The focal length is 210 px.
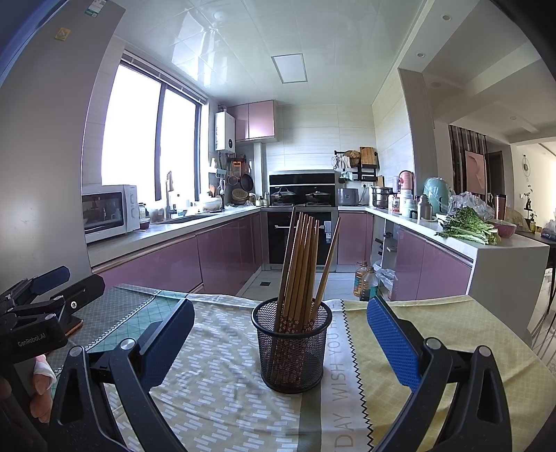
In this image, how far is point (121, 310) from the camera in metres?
0.367

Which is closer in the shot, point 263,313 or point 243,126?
point 263,313

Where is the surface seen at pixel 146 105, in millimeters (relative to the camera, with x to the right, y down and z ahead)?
(-1180, -1201, 1331)

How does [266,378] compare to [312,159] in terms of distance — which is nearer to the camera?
[266,378]

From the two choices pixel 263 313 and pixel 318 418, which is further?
pixel 263 313

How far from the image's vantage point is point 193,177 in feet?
7.676

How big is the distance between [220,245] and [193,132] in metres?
1.604

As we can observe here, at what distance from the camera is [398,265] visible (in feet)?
4.227

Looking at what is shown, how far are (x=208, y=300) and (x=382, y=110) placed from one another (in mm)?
2780

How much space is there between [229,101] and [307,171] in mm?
1466

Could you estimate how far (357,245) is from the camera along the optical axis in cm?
240.3

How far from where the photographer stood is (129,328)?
313mm

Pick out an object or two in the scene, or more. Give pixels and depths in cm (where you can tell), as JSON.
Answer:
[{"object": "black mesh cup", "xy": [292, 344]}, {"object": "patterned tablecloth", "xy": [215, 389], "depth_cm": 21.0}]

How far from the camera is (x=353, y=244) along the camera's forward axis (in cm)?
241.0

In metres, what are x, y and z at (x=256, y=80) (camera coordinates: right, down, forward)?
(-0.252, -1.804, 1.908)

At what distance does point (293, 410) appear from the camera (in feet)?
0.588

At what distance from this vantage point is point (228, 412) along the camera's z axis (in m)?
0.177

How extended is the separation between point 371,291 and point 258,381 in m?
1.708
